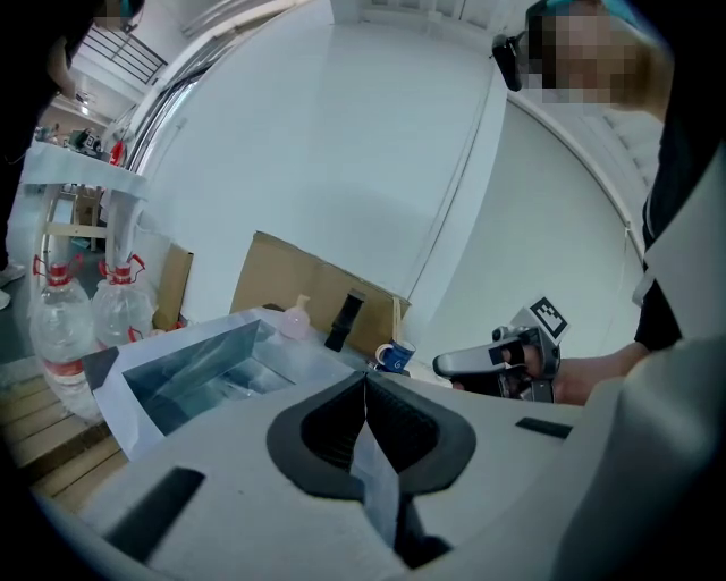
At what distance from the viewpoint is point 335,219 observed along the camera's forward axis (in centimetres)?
56.0

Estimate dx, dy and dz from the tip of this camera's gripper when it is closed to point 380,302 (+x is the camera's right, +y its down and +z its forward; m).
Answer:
(0.044, -0.009, 0.421)

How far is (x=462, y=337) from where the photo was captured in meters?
0.764

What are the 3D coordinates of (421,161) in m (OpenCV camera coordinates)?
(0.210, -0.463, 0.523)

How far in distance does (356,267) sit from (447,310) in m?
0.495

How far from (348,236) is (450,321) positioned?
0.611 m

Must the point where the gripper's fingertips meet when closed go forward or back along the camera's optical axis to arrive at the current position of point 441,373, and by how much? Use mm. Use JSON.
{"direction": "forward", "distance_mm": 71}

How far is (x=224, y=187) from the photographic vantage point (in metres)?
0.587

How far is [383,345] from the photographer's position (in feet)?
1.476

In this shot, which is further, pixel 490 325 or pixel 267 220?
pixel 490 325

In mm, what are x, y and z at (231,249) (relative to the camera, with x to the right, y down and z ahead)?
(-545, -162, 597)

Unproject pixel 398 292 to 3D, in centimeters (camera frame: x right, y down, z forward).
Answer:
(11.6, 1.3, 55.8)

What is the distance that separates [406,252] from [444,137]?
0.508 meters

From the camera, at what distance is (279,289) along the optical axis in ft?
1.853

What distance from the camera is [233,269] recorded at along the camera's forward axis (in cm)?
60.0

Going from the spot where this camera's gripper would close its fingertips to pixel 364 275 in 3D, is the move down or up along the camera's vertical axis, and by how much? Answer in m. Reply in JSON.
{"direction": "up", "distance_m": 0.097}

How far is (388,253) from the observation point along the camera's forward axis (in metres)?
0.553

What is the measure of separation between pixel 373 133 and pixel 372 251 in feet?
1.573

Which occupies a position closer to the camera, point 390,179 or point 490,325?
point 390,179

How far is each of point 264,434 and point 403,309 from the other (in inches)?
20.14

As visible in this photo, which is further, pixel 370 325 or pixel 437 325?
pixel 437 325

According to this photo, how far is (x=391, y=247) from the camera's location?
0.551m

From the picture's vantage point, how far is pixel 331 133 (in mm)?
539

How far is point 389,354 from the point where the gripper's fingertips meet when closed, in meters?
0.369

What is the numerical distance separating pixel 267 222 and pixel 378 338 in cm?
58.5
